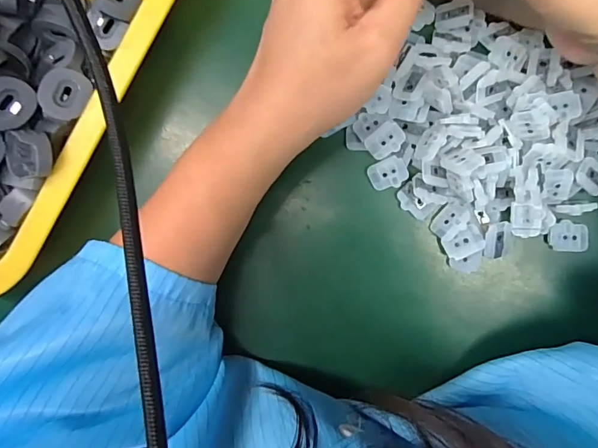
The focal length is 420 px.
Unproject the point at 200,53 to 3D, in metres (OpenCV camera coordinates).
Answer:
(-0.065, -0.114, 0.268)

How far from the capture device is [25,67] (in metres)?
0.23

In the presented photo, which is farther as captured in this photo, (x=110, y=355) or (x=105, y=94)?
(x=110, y=355)

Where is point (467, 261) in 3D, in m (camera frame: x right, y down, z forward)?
(0.096, 0.020, 0.244)

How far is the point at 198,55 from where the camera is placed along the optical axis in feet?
0.88

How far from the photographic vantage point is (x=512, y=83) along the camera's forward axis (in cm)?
22.4

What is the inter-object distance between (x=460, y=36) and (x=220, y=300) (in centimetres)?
20.9

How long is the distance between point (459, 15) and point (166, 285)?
0.698 ft

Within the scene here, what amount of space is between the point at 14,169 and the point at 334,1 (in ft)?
0.63

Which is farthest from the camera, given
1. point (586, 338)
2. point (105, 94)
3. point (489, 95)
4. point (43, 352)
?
point (586, 338)

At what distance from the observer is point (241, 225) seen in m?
0.22

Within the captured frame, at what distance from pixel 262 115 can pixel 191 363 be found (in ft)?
0.45

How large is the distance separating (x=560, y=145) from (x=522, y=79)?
0.136 ft

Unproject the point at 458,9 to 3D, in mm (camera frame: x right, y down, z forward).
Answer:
(92, -124, 226)

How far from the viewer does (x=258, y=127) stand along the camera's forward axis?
183 mm

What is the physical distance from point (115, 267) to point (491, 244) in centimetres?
19.5

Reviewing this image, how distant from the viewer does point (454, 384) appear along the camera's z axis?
24.6 cm

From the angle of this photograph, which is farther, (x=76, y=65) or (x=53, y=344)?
(x=76, y=65)

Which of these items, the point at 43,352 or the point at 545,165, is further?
the point at 545,165

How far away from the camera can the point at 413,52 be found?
0.751 ft

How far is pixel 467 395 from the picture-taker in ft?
0.80

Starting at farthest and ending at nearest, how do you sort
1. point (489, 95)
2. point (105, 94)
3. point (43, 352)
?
1. point (489, 95)
2. point (43, 352)
3. point (105, 94)

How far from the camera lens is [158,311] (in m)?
0.20
